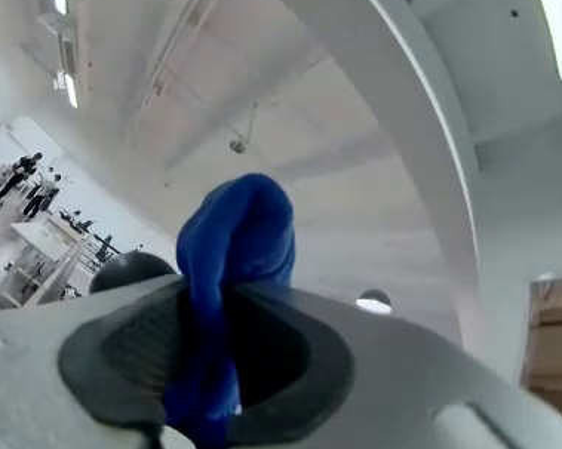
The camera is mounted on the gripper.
Depth-wise, the spot at pixel column 378, row 36 or the spot at pixel column 203, row 89: which comes first? Format: JSON
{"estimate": "spot at pixel column 378, row 36"}
Depth-wise, the spot at pixel column 312, row 147 or the spot at pixel column 417, row 162: which comes first? Format: JSON
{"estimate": "spot at pixel column 417, row 162"}
Depth-wise, the spot at pixel column 270, row 171 or the spot at pixel column 341, row 172: which comes first? Format: JSON
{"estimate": "spot at pixel column 341, row 172"}
From where this photo was taken, how far away is the spot at pixel column 325, row 175, in feet? Format: JSON
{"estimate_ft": 11}
Q: distance between the spot at pixel column 270, row 171 and the spot at pixel column 341, row 172, in feet? Format: JSON
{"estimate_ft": 4}
What is the Euclidean distance between the spot at pixel column 203, row 89 and the spot at pixel column 417, row 162, in feet? Format: JSON
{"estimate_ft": 9}
What is the true 3D distance from the spot at pixel column 312, row 147 to the spot at pixel column 325, row 175, in feet? Format: JSON
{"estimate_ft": 2}
